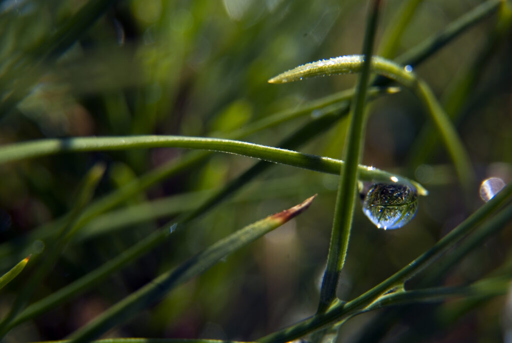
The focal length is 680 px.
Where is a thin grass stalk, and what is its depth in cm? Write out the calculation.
Location: (182, 220)
Edge pixels: (13, 324), (342, 115)
Size in pixels = √((342 − 13)² + (324 − 115)²) = 390 px
Actual size ≈ 2.0 cm
Distance = focal length × actual size ÷ size in pixels = 680 × 2.0 ÷ 390 = 3.5 cm
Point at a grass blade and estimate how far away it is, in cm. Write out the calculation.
Location: (405, 81)
Edge pixels: (310, 62), (471, 167)
Size in pixels = √((471 − 310)² + (167 − 62)²) = 192 px
Actual size ≈ 1.0 cm
Distance = focal length × actual size ÷ size in pixels = 680 × 1.0 ÷ 192 = 3.5 cm
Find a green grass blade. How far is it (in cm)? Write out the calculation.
Location: (185, 274)
Edge pixels: (72, 341), (314, 196)
Size in pixels = √((314 − 72)² + (341 − 196)²) = 282 px
Actual size ≈ 1.4 cm
Distance = focal length × actual size ÷ size in pixels = 680 × 1.4 ÷ 282 = 3.4 cm
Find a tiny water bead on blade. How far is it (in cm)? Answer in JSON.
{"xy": [390, 205], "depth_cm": 3.8}
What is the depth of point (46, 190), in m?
0.047
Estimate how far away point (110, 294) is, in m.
0.049
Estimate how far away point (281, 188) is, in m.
0.049
